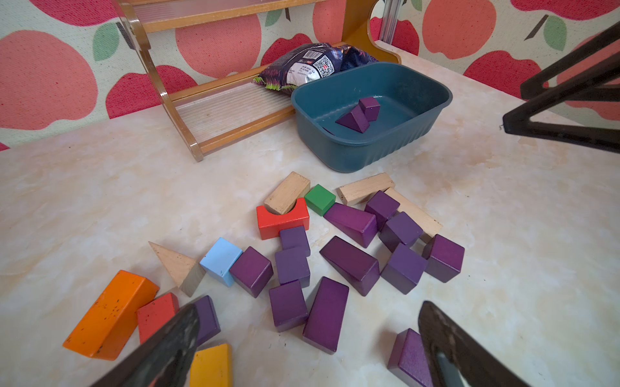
**Question:** Would a small pan to the right move the yellow block at <211, 366> closer to the edge of the picture?
**Answer:** yes

**Question:** If a wiper moved leftward across the whole photo, which would it pass later, the light blue block at <222, 255> or the orange block at <98, 339>?
**Answer:** the orange block

**Question:** Answer true or false: the yellow block at <211, 366> is to the left of the green cube at <319, 198>.
**Answer:** true

**Question:** If objects in the photo were listed from top to bottom, which of the red block at <156, 313> or the green cube at <319, 198> would come earlier?
**Answer:** the green cube

**Question:** If a tool sweeps the light blue block at <222, 255> leftward in the camera image, does the light blue block at <222, 255> get closer to the orange block at <98, 339>?
**Answer:** yes

